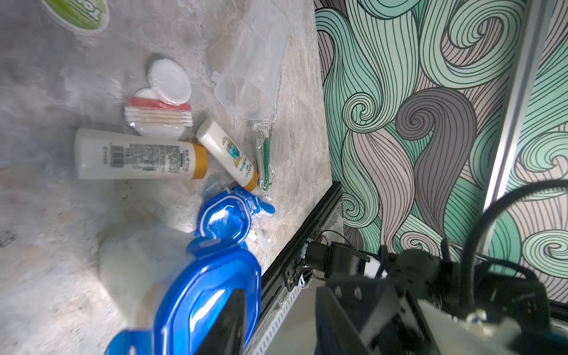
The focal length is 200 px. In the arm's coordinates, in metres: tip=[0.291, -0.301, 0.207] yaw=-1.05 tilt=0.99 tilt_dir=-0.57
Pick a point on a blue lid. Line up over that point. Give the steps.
Blue lid: at (209, 301)
Going straight down, the gripper lands at: (211, 262)
Offset right in the image ≈ -0.003 m
Offset up in the image ≈ -0.023 m
Image right, in the arm's axes = (cos(yaw), sin(yaw)) = (cos(-1.05), sin(-1.05)) = (0.498, -0.867)
Image up, in the arm's axes = (-sin(yaw), cos(yaw)) = (0.867, 0.498)
Move = offset right × image right + offset up × image up = -0.003 × (0.498, -0.867) + (-0.023) × (0.867, 0.498) = (-0.021, -0.009) m
Target = tip + move = (0.291, -0.301) + (-0.021, -0.009) = (0.270, -0.310) m
Distance to move = √((-0.021)² + (-0.009)²) = 0.023 m
Lined up before the move (within 0.02 m)? 0.023 ≥ 0.02, so no
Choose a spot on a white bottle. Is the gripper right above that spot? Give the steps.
White bottle: at (135, 158)
Going straight down, the gripper lands at: (211, 262)
Offset right in the image ≈ -0.001 m
Offset up in the image ≈ 0.065 m
Image right, in the arm's axes = (cos(yaw), sin(yaw)) = (cos(-1.05), sin(-1.05)) = (0.498, -0.867)
Image up, in the arm's axes = (-sin(yaw), cos(yaw)) = (0.867, 0.498)
Move = offset right × image right + offset up × image up = -0.001 × (0.498, -0.867) + 0.065 × (0.867, 0.498) = (0.056, 0.033) m
Target = tip + move = (0.291, -0.301) + (0.056, 0.033) = (0.347, -0.268) m
Distance to move = √(0.056² + 0.033²) = 0.065 m
Lined up (within 0.02 m)? 0.065 ≥ 0.02, so no
